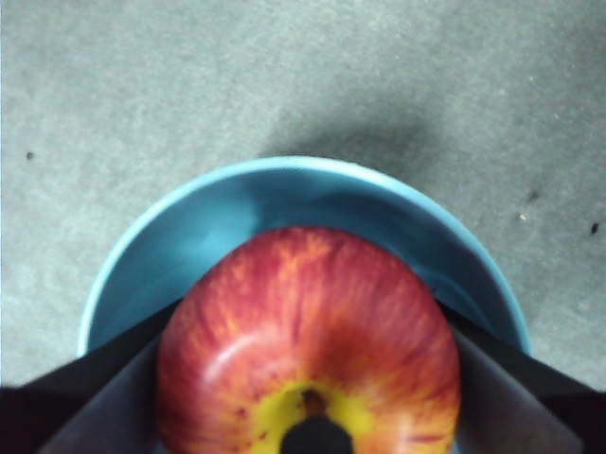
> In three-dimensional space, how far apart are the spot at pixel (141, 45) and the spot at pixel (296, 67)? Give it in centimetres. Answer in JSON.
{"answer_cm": 6.1}
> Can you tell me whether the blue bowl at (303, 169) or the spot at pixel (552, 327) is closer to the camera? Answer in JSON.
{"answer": "blue bowl at (303, 169)"}
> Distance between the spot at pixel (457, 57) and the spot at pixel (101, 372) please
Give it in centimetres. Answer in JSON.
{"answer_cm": 14.6}
